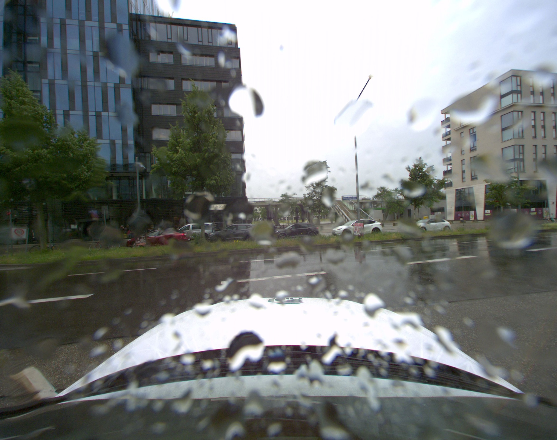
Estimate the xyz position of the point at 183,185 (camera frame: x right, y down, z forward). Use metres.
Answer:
(-6.19, -2.09, 13.11)

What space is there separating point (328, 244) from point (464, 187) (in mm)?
47347

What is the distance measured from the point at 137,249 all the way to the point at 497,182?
30.0 m

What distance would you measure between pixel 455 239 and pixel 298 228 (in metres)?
12.1

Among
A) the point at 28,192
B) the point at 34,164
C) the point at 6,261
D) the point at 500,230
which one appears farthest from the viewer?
the point at 500,230

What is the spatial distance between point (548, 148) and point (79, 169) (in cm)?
6383

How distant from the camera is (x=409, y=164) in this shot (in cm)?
1694

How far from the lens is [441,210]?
49.4 metres

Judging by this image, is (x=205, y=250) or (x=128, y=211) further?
(x=128, y=211)

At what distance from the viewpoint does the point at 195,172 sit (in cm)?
1292

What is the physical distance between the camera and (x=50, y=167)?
41.1ft

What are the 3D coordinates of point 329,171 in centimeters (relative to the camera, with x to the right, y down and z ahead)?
(360, -352, 1580)

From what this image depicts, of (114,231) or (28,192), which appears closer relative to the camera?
(28,192)

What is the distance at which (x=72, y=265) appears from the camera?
10.2 metres

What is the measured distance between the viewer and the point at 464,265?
6291mm

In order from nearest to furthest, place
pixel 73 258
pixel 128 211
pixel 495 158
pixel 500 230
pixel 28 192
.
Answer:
pixel 73 258, pixel 28 192, pixel 500 230, pixel 128 211, pixel 495 158

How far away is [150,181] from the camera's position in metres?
29.8

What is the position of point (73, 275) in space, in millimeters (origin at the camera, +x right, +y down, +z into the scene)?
(-10391, 2779, 10375)

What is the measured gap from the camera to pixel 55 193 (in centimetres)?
1302

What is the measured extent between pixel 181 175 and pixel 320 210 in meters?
10.3

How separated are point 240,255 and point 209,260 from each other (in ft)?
5.68

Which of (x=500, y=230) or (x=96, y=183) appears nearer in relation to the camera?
(x=96, y=183)

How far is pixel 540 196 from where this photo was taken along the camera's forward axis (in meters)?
35.7
